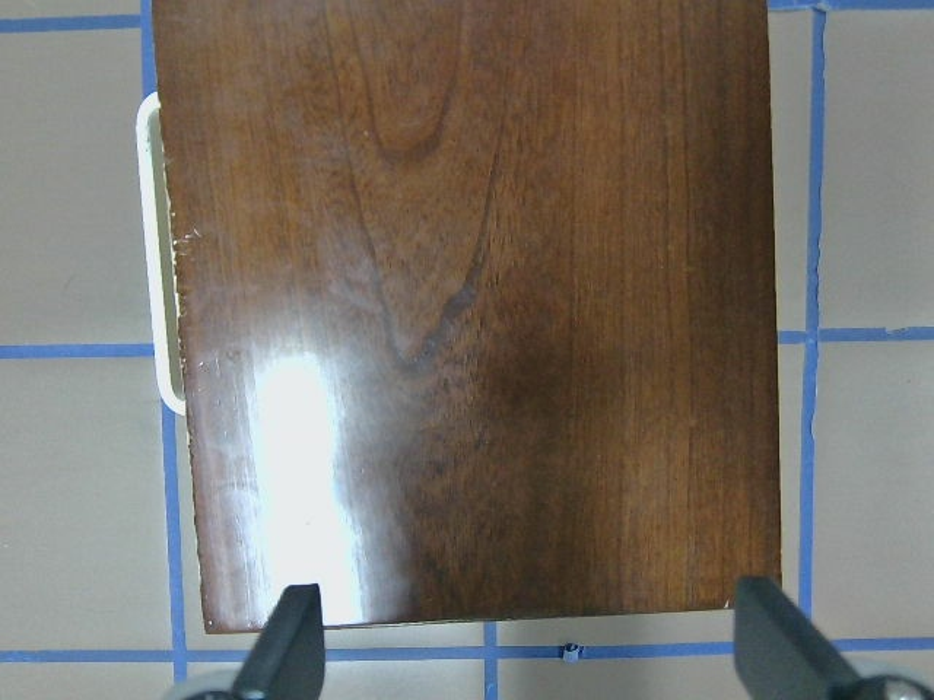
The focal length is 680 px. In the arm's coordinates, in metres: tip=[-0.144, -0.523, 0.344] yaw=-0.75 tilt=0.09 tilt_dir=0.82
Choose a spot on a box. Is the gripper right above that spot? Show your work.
Box: pixel (571, 652)
Spot straight below the gripper: (502, 474)
Offset right in the image ≈ 0.056 m
Offset up in the image ≈ -0.184 m
Image right, in the arm's axes = (cos(yaw), sin(yaw)) = (cos(-0.75), sin(-0.75)) = (0.732, -0.682)
Image up, in the arm's axes = (-sin(yaw), cos(yaw)) = (0.682, 0.732)
Move = offset right × image right + offset up × image up = 0.056 × (0.732, -0.682) + (-0.184) × (0.682, 0.732) = (-0.084, -0.173) m
Goal = tip + move = (-0.144, -0.523) + (-0.084, -0.173) = (-0.228, -0.696) m
Distance to move = √((-0.084)² + (-0.173)²) = 0.192 m
Lined up (within 0.02 m)? 0.192 ≥ 0.02, so no
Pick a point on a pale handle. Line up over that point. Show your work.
Pale handle: pixel (153, 247)
Spot straight below the gripper: (502, 474)
Offset right in the image ≈ -0.190 m
Offset up in the image ≈ 0.116 m
Image right, in the arm's axes = (cos(yaw), sin(yaw)) = (cos(-0.75), sin(-0.75)) = (0.732, -0.682)
Image up, in the arm's axes = (-sin(yaw), cos(yaw)) = (0.682, 0.732)
Move = offset right × image right + offset up × image up = -0.190 × (0.732, -0.682) + 0.116 × (0.682, 0.732) = (-0.060, 0.214) m
Goal = tip + move = (-0.144, -0.523) + (-0.060, 0.214) = (-0.204, -0.309) m
Distance to move = √((-0.060)² + 0.214²) = 0.222 m
Lined up before the move (within 0.02 m)? 0.222 ≥ 0.02, so no
